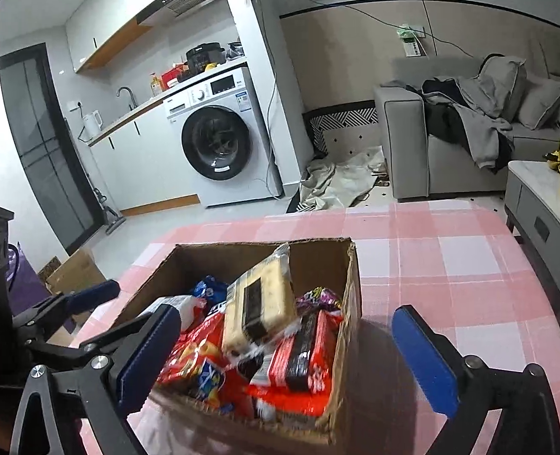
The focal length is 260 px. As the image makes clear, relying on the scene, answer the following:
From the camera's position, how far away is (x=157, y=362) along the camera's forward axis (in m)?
0.08

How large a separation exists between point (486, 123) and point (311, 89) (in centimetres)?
146.6

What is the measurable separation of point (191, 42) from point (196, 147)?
1150mm

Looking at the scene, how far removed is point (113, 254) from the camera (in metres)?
1.94

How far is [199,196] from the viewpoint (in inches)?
82.53

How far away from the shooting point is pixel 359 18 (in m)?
1.52

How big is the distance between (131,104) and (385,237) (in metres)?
2.97

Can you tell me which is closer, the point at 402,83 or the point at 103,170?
the point at 402,83

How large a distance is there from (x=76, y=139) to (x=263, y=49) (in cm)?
217.4

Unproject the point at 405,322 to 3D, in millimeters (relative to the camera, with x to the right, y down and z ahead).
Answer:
(51, 39, 92)

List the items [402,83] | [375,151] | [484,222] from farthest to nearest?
[375,151], [402,83], [484,222]

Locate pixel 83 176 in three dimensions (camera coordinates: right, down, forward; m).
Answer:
(-2.166, -0.578, 2.209)

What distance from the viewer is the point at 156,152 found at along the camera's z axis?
206.2 cm

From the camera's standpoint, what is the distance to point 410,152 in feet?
4.01

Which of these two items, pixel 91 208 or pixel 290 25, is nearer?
pixel 290 25

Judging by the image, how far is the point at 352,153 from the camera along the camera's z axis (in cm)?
219.9

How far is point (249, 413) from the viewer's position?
0.474ft

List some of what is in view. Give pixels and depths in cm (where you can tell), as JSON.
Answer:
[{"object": "pale cracker pack", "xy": [262, 303], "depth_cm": 19.4}, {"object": "cardboard carton", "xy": [72, 271], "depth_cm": 114.4}, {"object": "blue packet", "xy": [207, 288], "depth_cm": 28.0}, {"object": "low table", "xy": [548, 214]}]
